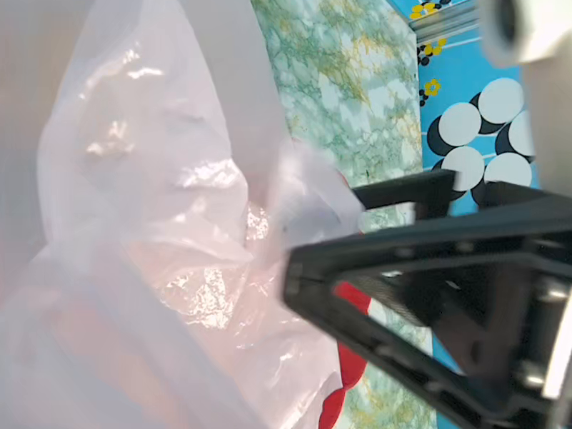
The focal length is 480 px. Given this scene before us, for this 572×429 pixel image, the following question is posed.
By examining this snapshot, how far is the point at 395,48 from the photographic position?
32.14 inches

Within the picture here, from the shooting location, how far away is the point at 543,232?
0.123 m

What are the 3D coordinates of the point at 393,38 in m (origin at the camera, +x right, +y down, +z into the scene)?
(0.185, -0.282, 0.813)

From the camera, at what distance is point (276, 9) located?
21.58 inches

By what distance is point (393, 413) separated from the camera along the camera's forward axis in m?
0.677

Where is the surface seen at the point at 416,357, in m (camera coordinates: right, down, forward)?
(0.037, 0.038, 0.135)

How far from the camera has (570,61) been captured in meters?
0.145

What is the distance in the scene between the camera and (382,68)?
76.9 cm

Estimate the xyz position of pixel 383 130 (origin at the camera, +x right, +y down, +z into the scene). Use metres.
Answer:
(0.155, -0.123, 0.748)

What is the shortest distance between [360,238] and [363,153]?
22.33 inches

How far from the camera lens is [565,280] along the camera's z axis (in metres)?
0.119

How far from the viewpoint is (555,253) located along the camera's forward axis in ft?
0.405

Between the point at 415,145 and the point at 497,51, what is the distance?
0.708 metres

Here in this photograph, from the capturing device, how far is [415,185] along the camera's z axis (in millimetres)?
198
